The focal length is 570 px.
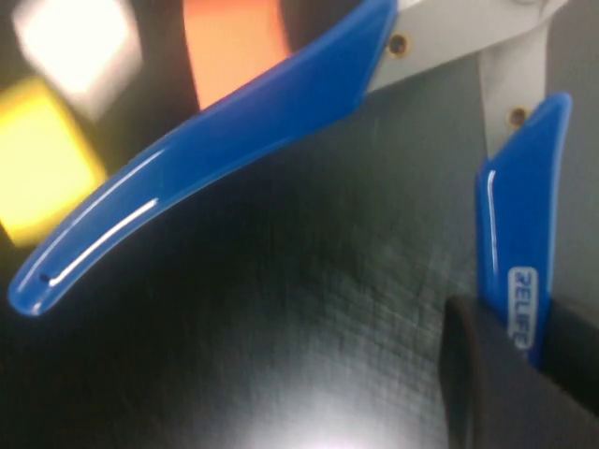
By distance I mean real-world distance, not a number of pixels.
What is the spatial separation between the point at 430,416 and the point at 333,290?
2.92 inches

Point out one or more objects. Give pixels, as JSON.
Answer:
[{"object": "handle", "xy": [524, 243]}]

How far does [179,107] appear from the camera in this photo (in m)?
0.23

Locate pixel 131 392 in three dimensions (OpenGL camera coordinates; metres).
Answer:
(-0.069, -0.065, -0.237)

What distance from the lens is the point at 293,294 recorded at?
0.25 metres

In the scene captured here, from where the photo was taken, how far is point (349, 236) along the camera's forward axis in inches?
10.00

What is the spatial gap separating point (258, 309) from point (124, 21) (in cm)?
13.1

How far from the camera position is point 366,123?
0.26 meters

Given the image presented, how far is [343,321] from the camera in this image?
25.4 cm

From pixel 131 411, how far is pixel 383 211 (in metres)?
0.14

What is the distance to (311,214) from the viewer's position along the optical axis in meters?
0.25

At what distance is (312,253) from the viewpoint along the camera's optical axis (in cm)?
25.1

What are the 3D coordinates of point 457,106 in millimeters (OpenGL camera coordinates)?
(73, 60, -262)

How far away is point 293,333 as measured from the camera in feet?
0.82

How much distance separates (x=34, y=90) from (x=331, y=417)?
7.20 inches
